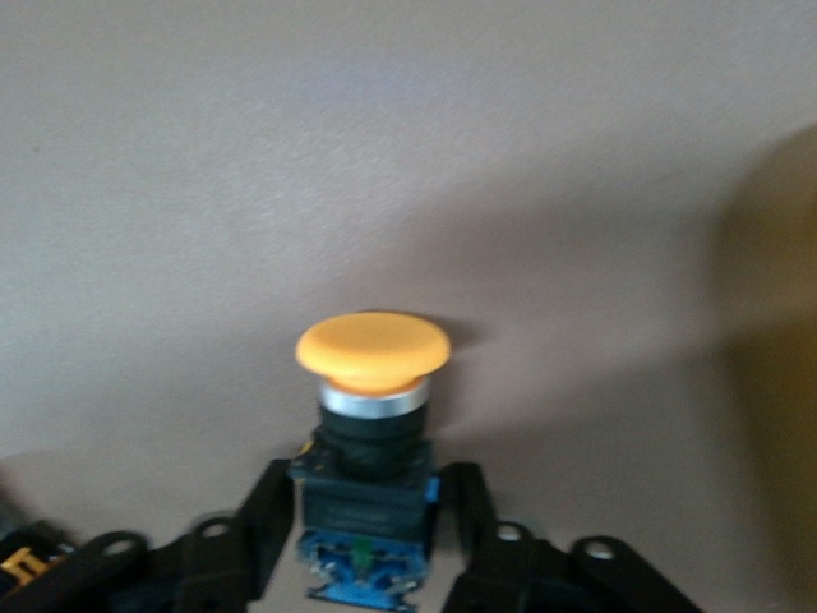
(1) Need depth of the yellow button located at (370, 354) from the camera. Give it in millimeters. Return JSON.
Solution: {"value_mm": 118}
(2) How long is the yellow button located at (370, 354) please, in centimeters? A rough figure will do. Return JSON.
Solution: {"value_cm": 4}
